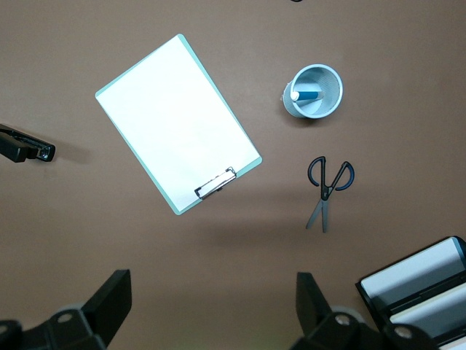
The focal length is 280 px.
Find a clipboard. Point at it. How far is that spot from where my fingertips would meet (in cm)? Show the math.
Where the fingertips would meet: at (216, 279), depth ≈ 16.4 cm
Clipboard: at (165, 106), depth ≈ 58.5 cm
Forward = object depth - fingertip depth = 58.5 - 16.4 = 42.1 cm
Right of the fingertips ≈ -13.3 cm
Down from the fingertips ≈ -20.5 cm
Straight-line distance = √(forward² + right² + down²) = √(42.1² + (-13.3)² + (-20.5)²) = 48.7 cm
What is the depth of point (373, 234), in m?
0.612
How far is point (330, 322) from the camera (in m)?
0.104
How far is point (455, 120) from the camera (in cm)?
57.5
